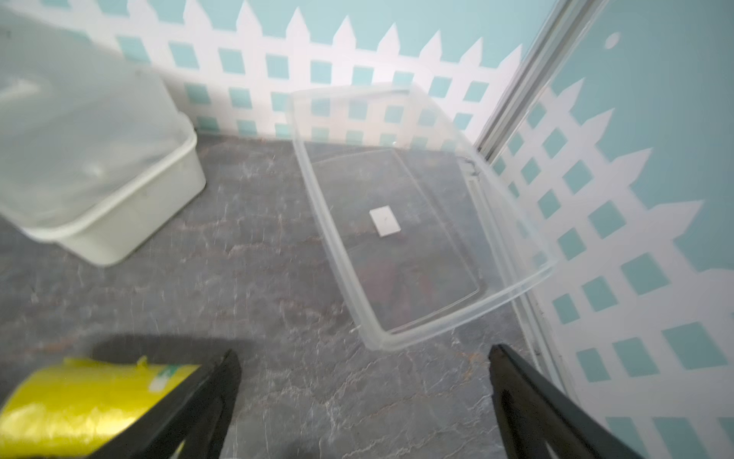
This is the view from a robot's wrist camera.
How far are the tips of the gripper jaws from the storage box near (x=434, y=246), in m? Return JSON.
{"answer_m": 0.273}
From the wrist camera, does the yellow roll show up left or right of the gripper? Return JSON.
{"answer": "left"}
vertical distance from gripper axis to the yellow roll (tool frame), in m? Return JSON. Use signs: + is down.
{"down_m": 0.089}
